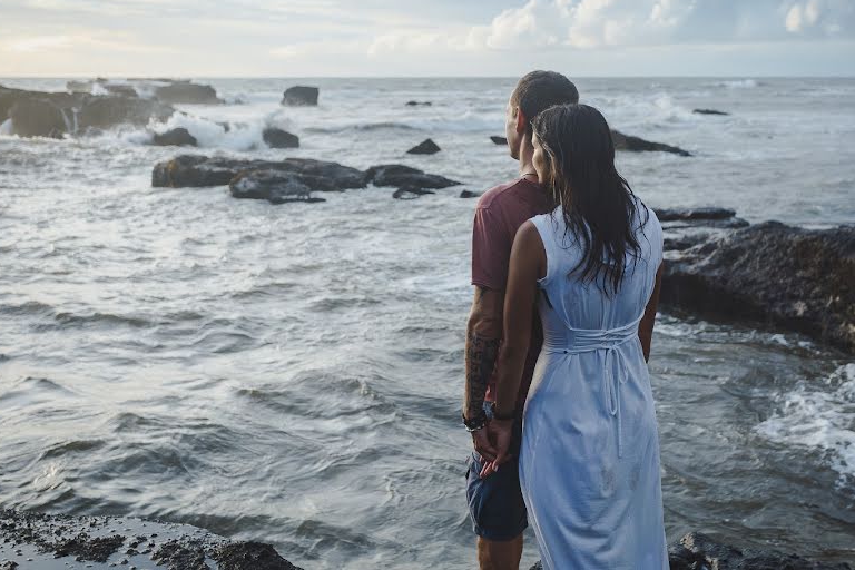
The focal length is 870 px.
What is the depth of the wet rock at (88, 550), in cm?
321.9
